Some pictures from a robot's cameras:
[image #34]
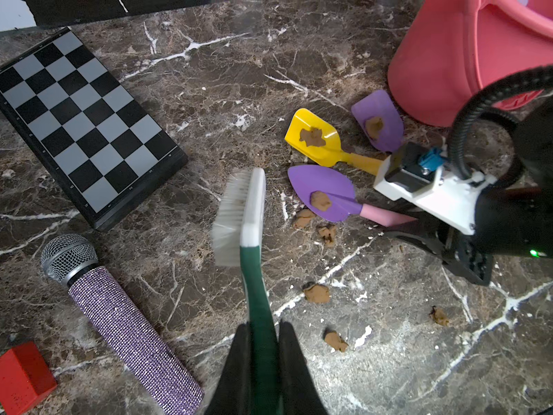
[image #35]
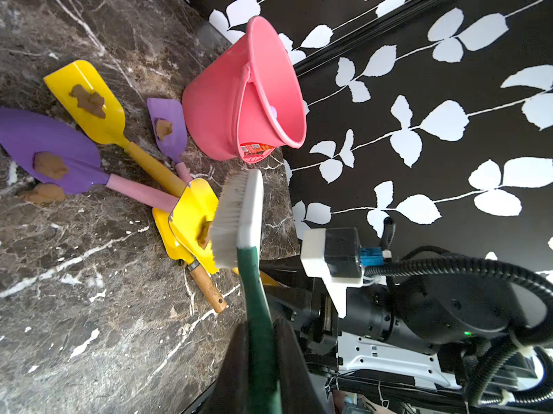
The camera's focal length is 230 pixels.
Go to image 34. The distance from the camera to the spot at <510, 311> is 13.5 inches.
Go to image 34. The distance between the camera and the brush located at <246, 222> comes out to 5.0 inches.
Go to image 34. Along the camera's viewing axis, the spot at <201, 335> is 11.0 inches out.
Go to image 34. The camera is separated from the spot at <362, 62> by 16.7 inches.
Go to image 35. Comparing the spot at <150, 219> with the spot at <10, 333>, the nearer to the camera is the spot at <10, 333>.
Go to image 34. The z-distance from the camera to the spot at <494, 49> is 10.4 inches.
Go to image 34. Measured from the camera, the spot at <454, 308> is 13.1 inches away.
